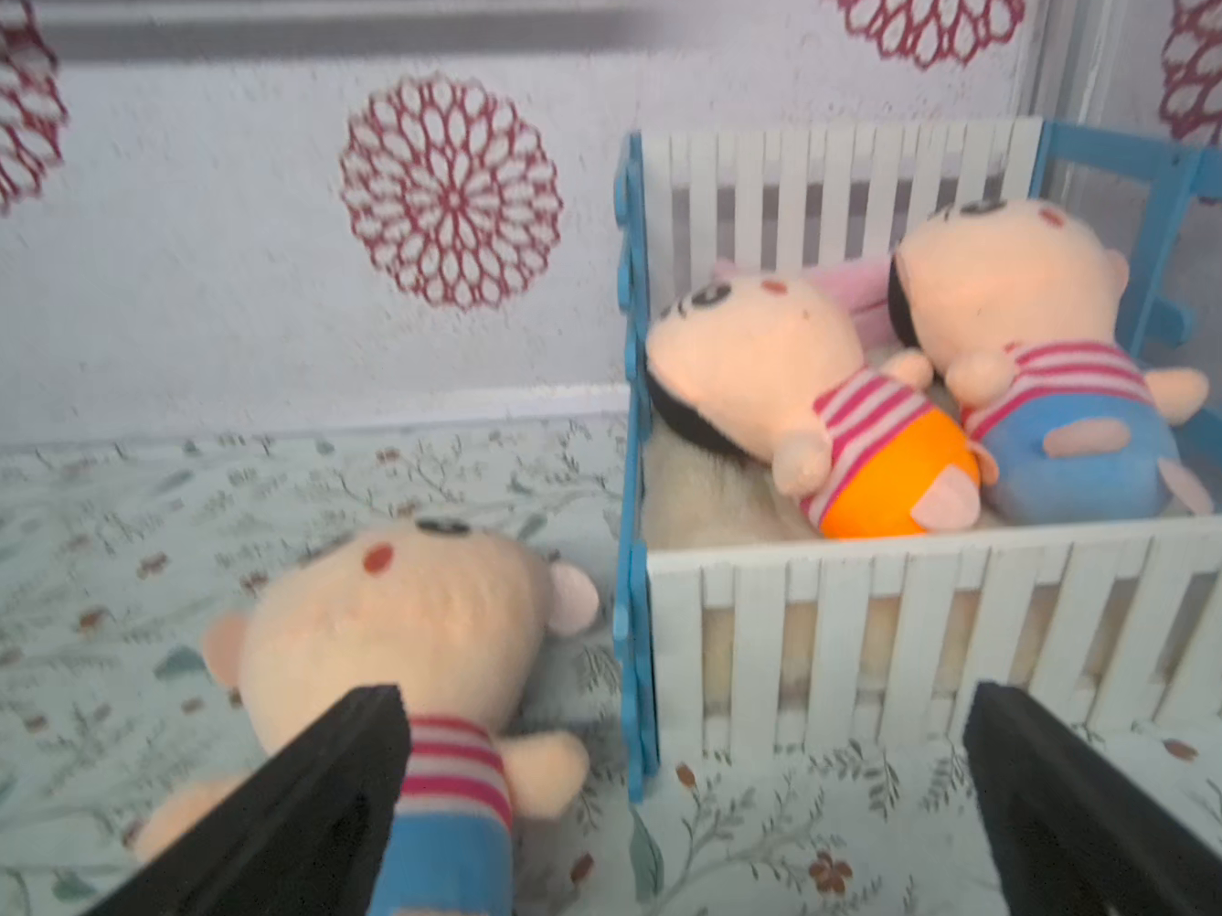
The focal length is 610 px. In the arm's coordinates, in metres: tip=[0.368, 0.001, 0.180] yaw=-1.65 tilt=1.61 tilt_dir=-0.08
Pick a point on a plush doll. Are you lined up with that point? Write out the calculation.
Plush doll: pixel (428, 609)
Going straight down, the gripper lands: below the image
Gap right in the image ≈ -0.098 m
Gap up in the image ≈ 0.106 m
Image right, in the arm's axes = (cos(yaw), sin(yaw)) = (cos(-1.65), sin(-1.65)) = (-0.079, -0.997)
Image up, in the arm's axes = (-sin(yaw), cos(yaw)) = (0.997, -0.079)
Move = gap right × image right + gap up × image up = -0.098 × (-0.079, -0.997) + 0.106 × (0.997, -0.079) = (0.113, 0.089) m
Target = tip + move = (0.368, 0.001) + (0.113, 0.089) = (0.481, 0.090) m
Distance to move = √(0.113² + 0.089²) = 0.144 m
Lined up (within 0.02 m)? 0.144 ≥ 0.02, so no
